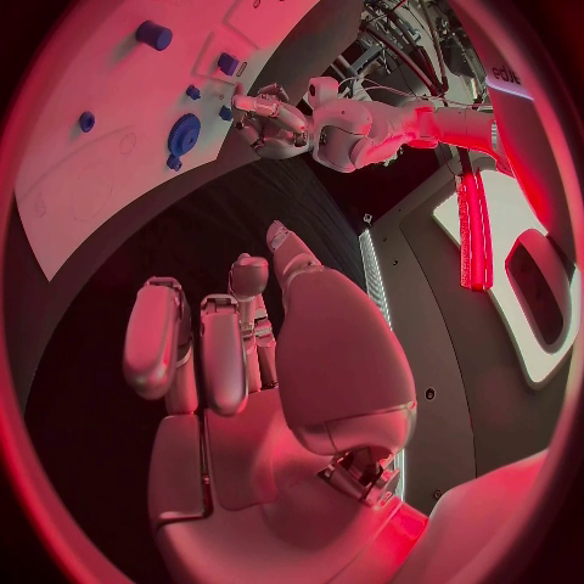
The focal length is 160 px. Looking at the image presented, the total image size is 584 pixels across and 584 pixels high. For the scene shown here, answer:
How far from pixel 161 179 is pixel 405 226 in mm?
2646

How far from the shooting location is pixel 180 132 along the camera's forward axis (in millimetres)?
165

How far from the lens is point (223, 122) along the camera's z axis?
0.251m

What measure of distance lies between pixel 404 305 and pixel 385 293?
12.02 inches

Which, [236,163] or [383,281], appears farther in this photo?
[383,281]

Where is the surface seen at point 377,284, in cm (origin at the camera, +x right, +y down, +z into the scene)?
(117.1, -8.4, 191.8)

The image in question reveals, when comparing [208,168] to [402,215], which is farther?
[402,215]

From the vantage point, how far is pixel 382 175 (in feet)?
7.364

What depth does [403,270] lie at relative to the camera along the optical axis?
66.09 inches

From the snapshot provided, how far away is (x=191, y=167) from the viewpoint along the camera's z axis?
0.888 feet

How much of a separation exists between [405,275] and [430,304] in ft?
1.485

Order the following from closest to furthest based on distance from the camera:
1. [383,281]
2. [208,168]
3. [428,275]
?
[208,168] < [428,275] < [383,281]

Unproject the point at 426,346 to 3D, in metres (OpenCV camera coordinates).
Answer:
(1.248, 0.386, 1.121)

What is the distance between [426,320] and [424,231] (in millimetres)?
1042

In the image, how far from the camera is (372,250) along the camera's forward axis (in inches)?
90.03

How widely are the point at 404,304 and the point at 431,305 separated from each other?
0.972 feet

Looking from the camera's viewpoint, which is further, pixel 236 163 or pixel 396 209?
pixel 396 209

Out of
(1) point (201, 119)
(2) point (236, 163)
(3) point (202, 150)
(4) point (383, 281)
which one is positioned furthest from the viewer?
(4) point (383, 281)

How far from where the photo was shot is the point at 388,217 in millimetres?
2315

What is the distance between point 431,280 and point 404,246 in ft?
2.057

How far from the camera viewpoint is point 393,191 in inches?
89.76

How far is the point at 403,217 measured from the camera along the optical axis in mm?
2049

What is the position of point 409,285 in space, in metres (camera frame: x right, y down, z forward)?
(1.366, -0.062, 1.526)
